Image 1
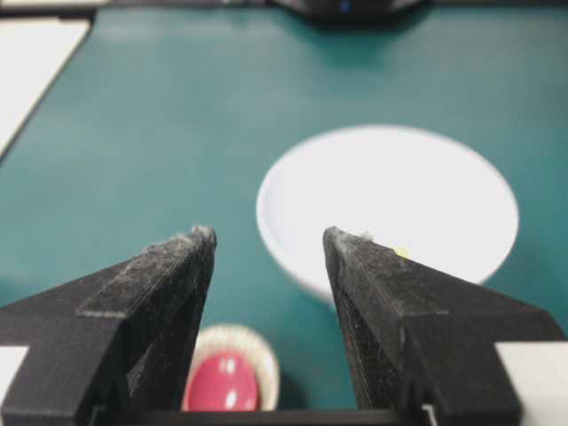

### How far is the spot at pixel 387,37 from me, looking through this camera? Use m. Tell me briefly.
Roughly 0.650 meters from the viewpoint.

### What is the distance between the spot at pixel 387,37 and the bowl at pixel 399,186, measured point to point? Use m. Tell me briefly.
Close to 0.303 meters.

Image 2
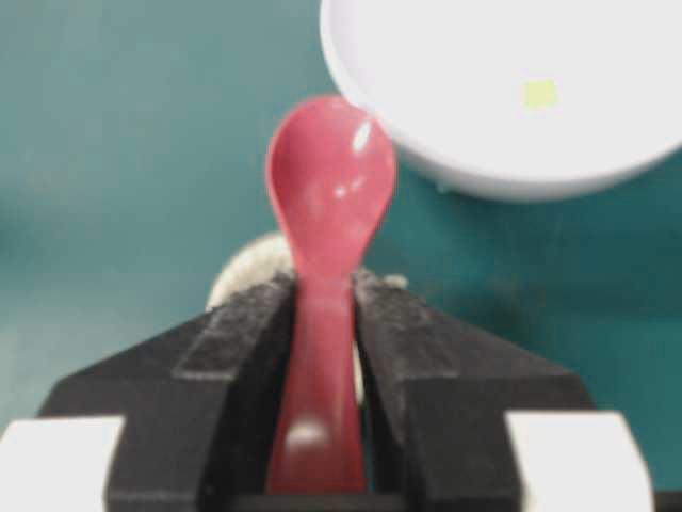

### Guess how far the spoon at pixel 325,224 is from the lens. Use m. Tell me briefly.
I'd estimate 0.192 meters.

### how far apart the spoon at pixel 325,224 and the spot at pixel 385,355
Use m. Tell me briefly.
approx 0.096 meters

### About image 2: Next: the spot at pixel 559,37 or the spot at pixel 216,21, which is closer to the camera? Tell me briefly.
The spot at pixel 559,37 is closer.

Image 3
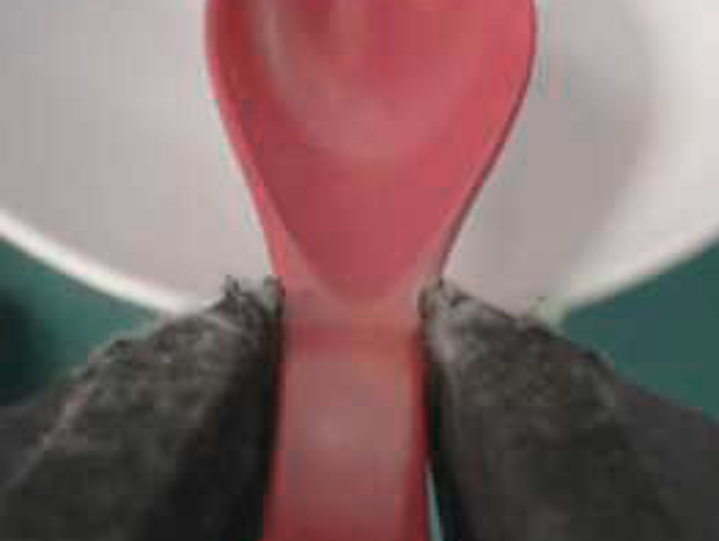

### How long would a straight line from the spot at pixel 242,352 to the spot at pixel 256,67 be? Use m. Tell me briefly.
The distance is about 0.079 meters.

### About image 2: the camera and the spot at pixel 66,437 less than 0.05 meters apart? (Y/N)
N.

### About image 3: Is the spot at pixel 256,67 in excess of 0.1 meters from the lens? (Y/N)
Y.

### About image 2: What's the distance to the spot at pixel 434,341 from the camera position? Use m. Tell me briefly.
I'd estimate 0.102 meters.

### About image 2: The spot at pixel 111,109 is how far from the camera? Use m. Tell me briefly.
It's 0.339 meters away.

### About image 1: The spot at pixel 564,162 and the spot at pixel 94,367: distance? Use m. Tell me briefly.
Approximately 0.484 meters.

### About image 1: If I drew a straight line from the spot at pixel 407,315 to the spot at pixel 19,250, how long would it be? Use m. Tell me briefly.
Around 0.398 meters.

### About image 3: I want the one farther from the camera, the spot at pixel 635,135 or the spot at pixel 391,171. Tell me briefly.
The spot at pixel 635,135.

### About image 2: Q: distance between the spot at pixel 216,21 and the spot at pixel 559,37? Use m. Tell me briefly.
Straight line: 0.174 meters.

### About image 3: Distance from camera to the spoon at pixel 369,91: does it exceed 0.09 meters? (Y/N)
Y.

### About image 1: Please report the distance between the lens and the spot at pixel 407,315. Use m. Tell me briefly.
Estimated at 0.089 meters.

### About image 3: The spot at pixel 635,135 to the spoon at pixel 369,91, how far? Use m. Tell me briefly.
Just about 0.042 meters.

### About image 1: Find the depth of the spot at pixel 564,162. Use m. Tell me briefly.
Roughly 0.479 meters from the viewpoint.

